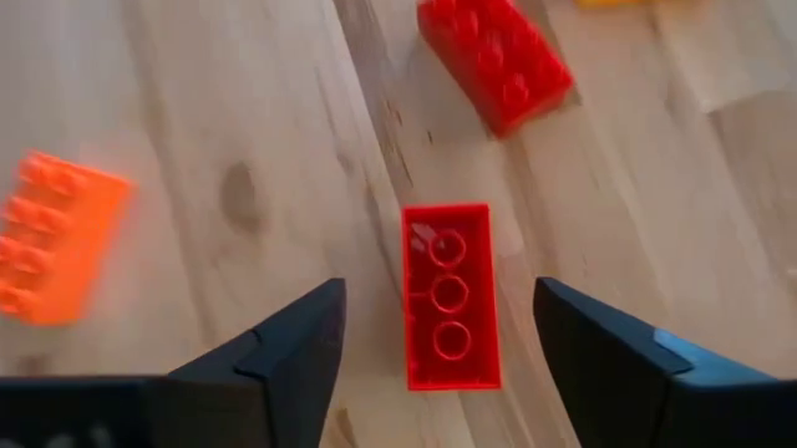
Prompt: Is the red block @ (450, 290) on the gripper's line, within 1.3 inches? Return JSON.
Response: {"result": true}

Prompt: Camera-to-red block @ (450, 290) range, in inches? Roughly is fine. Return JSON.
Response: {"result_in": 6}

